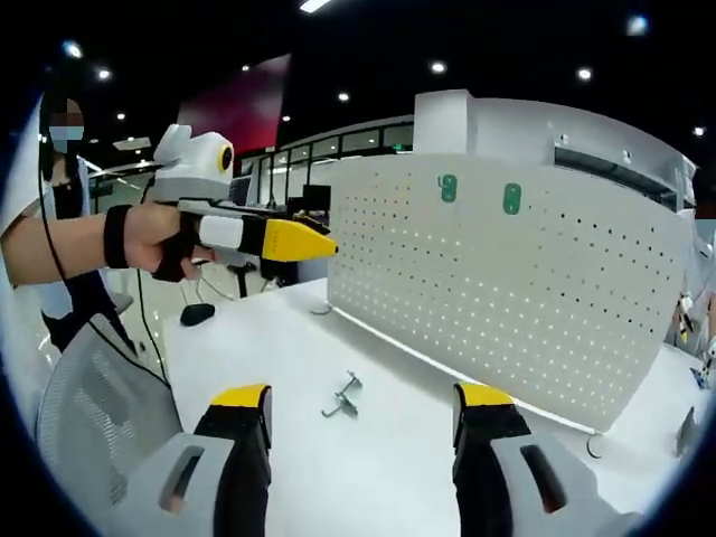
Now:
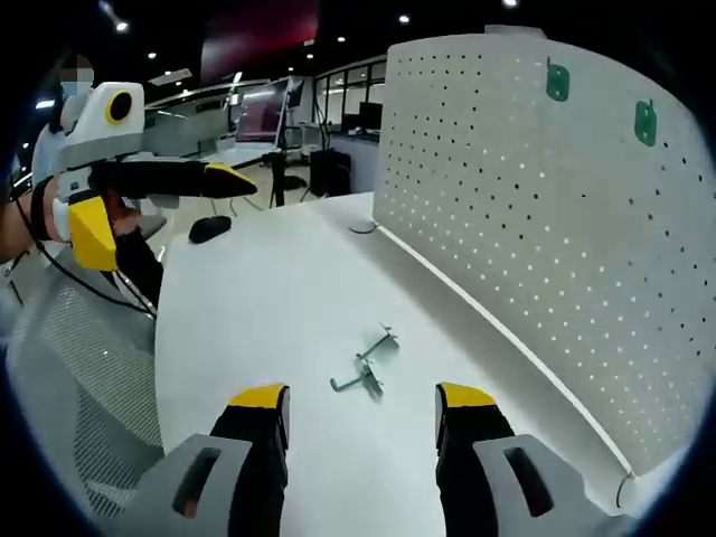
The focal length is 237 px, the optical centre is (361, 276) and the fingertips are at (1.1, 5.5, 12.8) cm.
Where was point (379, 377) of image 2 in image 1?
[353, 405]
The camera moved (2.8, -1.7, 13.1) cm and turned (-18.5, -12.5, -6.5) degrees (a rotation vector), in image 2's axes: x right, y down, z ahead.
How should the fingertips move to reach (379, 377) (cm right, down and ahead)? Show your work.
In image 1: (353, 405)
Lens distortion: too large to triangulate
Estimated depth ≈ 22.2 cm
Right of the camera ≈ 1.8 cm
Down from the camera ≈ 10.1 cm
From the fingertips = (right, down, depth) - fingertips = (1.8, 10.1, 22.2) - (1.1, 5.5, 12.8) = (0.7, 4.6, 9.4) cm
Between the fingers? no
